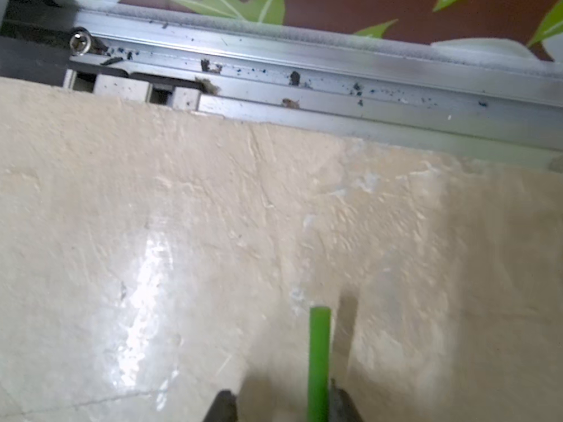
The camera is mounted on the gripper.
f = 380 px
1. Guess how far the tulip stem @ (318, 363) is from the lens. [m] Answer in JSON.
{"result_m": 0.097}
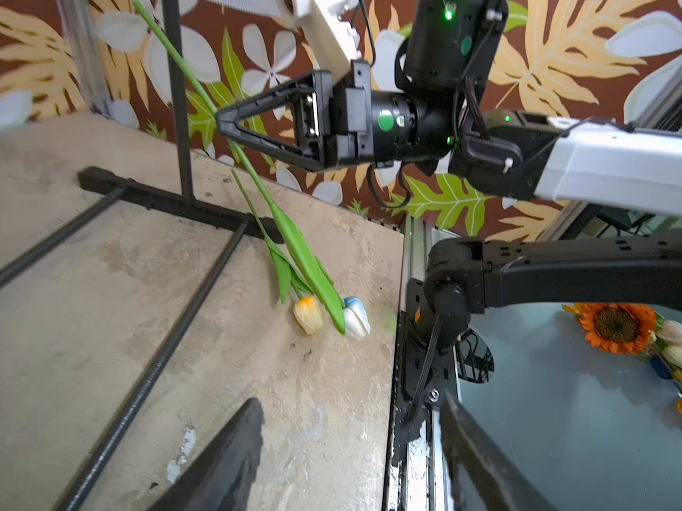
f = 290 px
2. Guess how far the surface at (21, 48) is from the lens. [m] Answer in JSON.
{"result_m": 0.521}
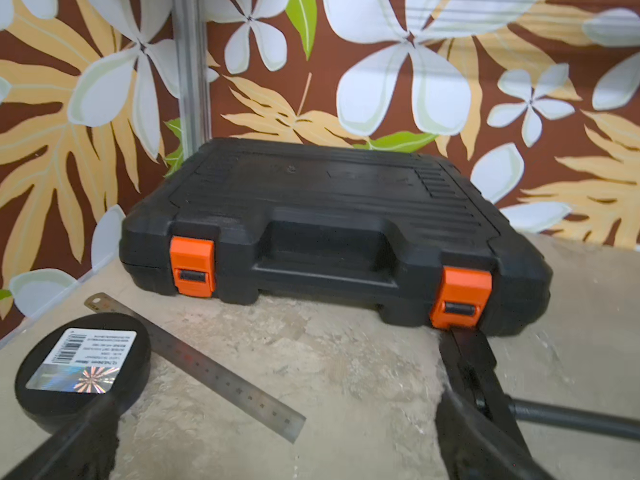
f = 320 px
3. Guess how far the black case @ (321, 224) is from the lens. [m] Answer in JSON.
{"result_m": 0.294}
